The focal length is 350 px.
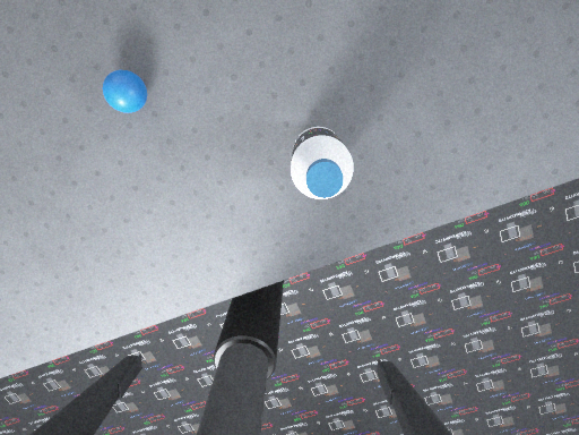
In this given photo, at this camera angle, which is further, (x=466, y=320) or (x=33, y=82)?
(x=466, y=320)

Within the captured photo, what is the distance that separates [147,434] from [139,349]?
0.56m

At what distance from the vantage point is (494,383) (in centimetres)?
163.3

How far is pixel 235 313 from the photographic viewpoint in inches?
21.00

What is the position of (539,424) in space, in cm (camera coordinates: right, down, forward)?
(124.2, 102.3, 171.3)

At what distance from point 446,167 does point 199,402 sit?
1776mm

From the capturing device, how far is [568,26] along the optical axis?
0.35 m

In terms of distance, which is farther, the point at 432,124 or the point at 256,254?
the point at 256,254

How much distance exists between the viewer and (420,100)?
379 mm

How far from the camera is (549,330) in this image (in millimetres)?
1519

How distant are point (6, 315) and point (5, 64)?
34.5 centimetres

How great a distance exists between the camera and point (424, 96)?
37.8 centimetres

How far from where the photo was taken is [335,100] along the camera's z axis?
38.2 cm

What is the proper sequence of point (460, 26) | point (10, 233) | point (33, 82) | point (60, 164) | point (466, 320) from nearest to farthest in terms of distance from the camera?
1. point (460, 26)
2. point (33, 82)
3. point (60, 164)
4. point (10, 233)
5. point (466, 320)

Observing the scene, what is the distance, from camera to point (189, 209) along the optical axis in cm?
43.2

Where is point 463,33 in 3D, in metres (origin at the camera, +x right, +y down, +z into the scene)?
(0.179, -0.189, 0.355)

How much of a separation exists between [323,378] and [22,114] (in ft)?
5.29
